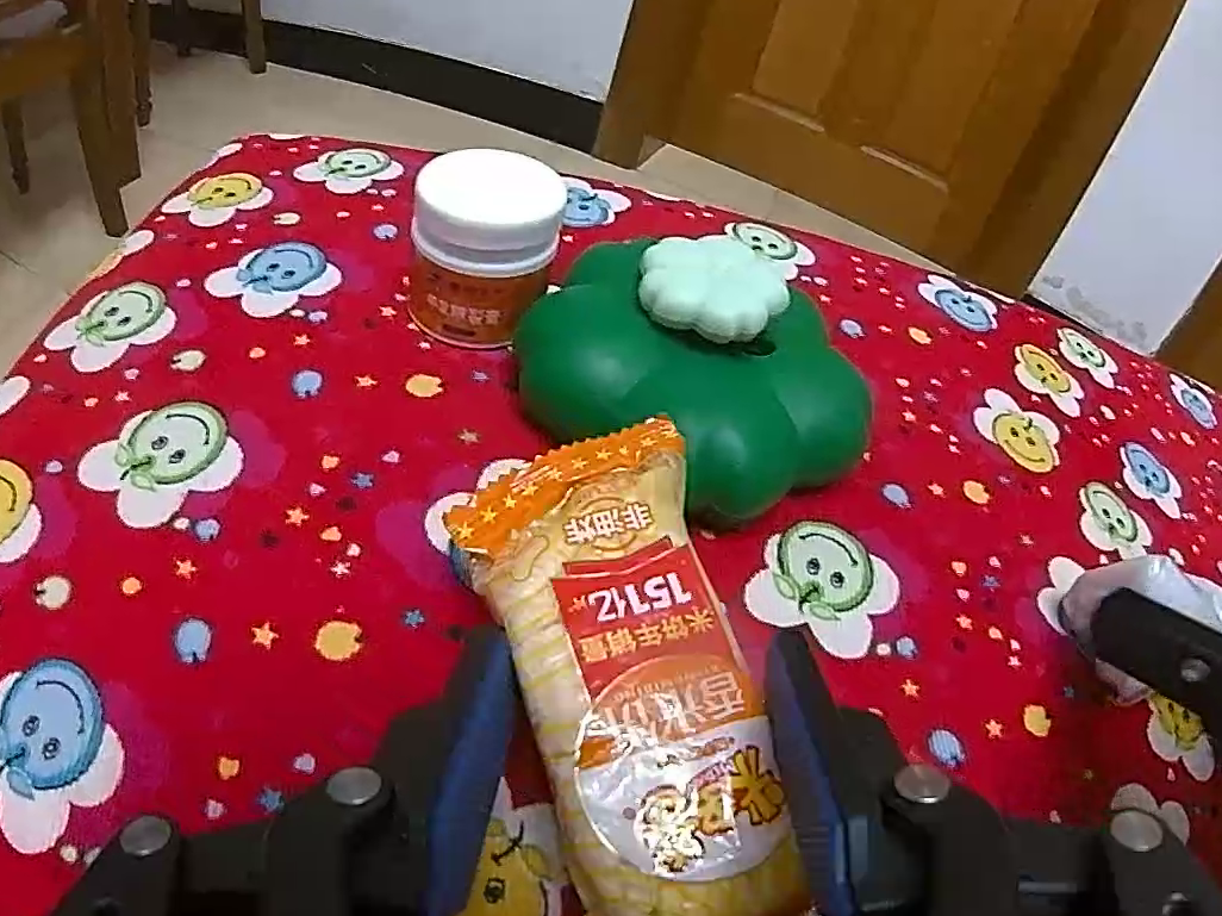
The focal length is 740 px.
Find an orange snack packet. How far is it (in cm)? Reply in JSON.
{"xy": [647, 685], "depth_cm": 11.0}
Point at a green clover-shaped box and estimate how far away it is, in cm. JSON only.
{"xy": [694, 375], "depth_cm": 17.0}
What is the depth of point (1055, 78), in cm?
122.8
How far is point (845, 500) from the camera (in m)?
0.19
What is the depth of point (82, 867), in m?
0.08
